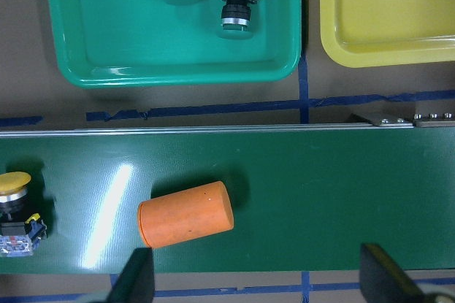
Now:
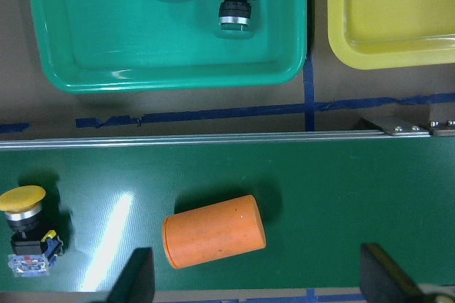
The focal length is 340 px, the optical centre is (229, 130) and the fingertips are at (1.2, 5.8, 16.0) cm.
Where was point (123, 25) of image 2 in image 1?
[133, 26]
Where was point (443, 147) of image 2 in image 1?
[423, 137]
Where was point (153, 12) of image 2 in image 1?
[161, 13]
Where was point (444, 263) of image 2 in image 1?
[425, 249]
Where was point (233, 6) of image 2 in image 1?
[234, 8]
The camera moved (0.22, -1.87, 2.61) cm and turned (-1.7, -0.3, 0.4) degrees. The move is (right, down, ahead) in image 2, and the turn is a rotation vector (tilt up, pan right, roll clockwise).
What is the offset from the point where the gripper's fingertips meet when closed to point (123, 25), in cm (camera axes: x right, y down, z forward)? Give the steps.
Same point in image 1: (133, 26)
Lens distortion: small
Corrected for the turn = (133, 26) rotated by (1.7, 0.3, -0.4) degrees = (133, 16)
Parallax in x = 133 - 123 = 10 px
Pixels from centre = 133 - 229 = -96 px
Depth = (focal length · move right - pixels from centre · move ahead) / parallax = (340 · 0.22 - (-96) · 2.61) / 10 = (74.8 - (-250.56)) / 10 = 325.36 / 10 = 32.5 cm
Right of the camera = (x - centre x) · depth / focal length = (123 - 229) · 32.5 / 340 = -10.1 cm
Down from the camera = (y - centre y) · depth / focal length = (25 - 130) · 32.5 / 340 = -10.0 cm
From the fingertips = (right, down, depth) - fingertips = (-10.1, -10.0, 32.5) - (1.2, 5.8, 16.0) = (-11.3, -15.8, 16.5) cm
If I closed now, would that point be between the fingertips? no
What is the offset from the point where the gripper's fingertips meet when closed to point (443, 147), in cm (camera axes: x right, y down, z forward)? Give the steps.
Same point in image 1: (423, 137)
Lens distortion: small, but the point shifts too little to triangulate reliably
Estimated depth ≈ 29.0 cm
Right of the camera = (x - centre x) · depth / focal length = (443 - 229) · 29.0 / 340 = 18.3 cm
Down from the camera = (y - centre y) · depth / focal length = (147 - 130) · 29.0 / 340 = 1.4 cm
From the fingertips = (right, down, depth) - fingertips = (18.3, 1.4, 29.0) - (1.2, 5.8, 16.0) = (17.1, -4.4, 13.0) cm
If I closed now, would that point be between the fingertips? no
